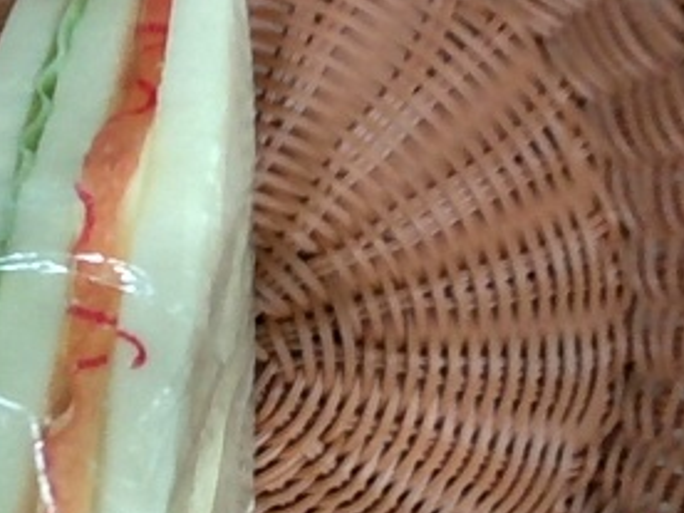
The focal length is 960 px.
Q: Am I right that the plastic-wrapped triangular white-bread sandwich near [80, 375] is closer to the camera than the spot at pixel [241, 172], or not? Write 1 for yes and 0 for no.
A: 1
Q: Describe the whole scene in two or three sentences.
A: A sandwich in clear plastic wrap fills the left side of the view, showing pale bread with green and orange-red layers of filling and red markings on the wrapper. Beside it, a reddish-brown woven wicker basket fills the rest of the view.
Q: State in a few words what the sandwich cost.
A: Can't tell from the photo.
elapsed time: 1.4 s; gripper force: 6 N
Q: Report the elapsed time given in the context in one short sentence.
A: The elapsed time is 1.4 s.
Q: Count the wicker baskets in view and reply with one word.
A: One
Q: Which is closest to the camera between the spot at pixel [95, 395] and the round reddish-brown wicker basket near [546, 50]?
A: The spot at pixel [95, 395] is nearer.
